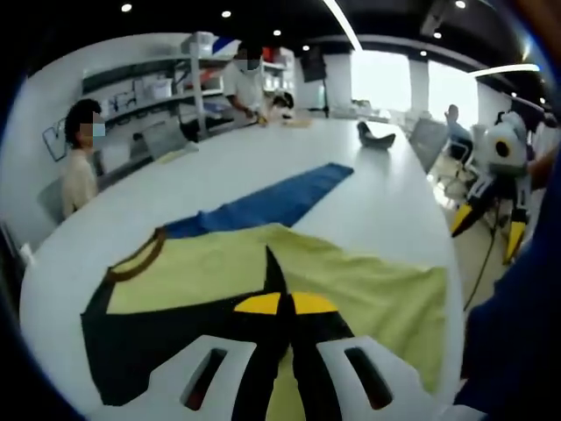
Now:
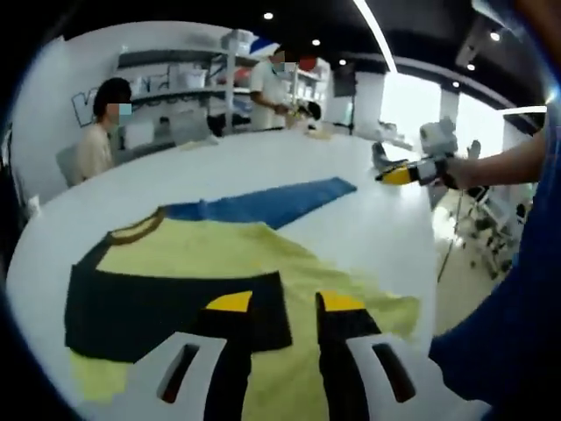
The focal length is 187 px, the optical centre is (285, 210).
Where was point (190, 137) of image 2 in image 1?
[168, 148]
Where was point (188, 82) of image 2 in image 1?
[154, 94]
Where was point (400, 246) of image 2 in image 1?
[411, 220]
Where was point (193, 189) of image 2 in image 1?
[186, 201]
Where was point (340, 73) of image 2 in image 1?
[306, 58]
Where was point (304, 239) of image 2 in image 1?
[321, 232]
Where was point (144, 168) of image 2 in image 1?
[128, 190]
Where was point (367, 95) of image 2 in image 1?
[337, 76]
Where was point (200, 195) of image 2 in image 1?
[196, 206]
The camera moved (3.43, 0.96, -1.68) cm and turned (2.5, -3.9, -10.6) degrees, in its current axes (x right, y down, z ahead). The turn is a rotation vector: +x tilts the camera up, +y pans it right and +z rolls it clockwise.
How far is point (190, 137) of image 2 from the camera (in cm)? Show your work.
Same point in image 1: (168, 148)
Lens distortion: too large to triangulate
Depth by eye ~ 154.5 cm
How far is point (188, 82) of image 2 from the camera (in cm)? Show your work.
Same point in image 1: (154, 94)
Lens distortion: too large to triangulate
Depth by eye ~ 161.8 cm
